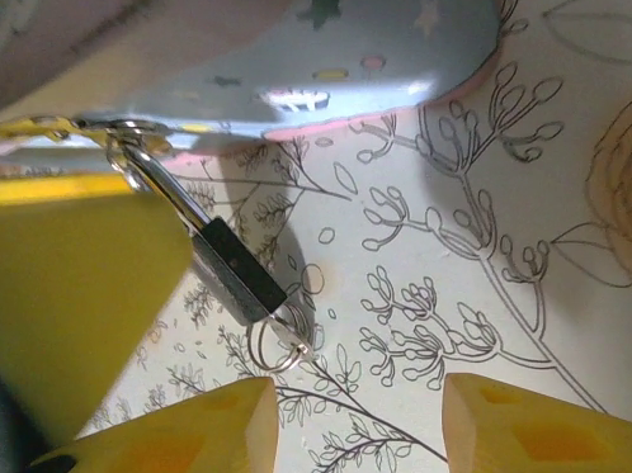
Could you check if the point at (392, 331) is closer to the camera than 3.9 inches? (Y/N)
N
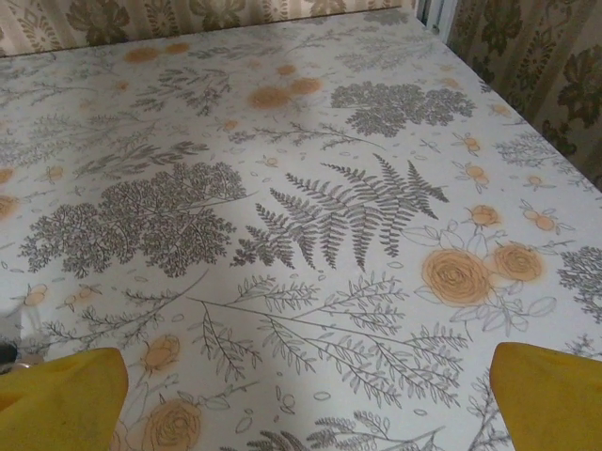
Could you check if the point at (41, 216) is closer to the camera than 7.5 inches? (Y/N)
N
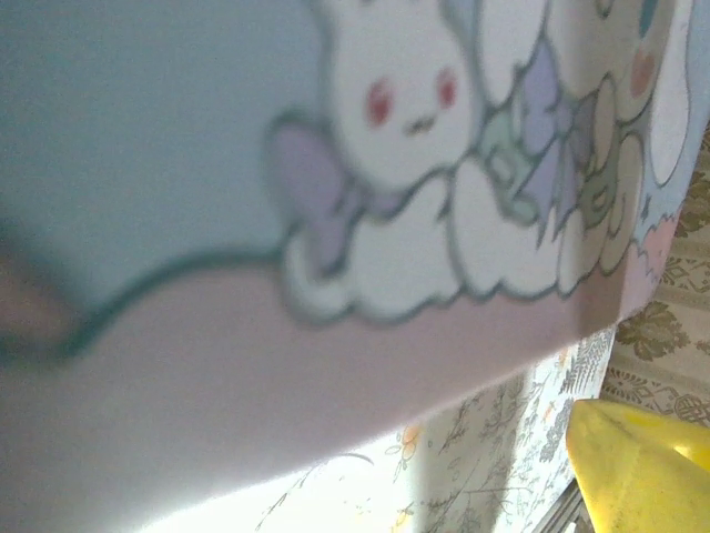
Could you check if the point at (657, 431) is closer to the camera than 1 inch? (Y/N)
N
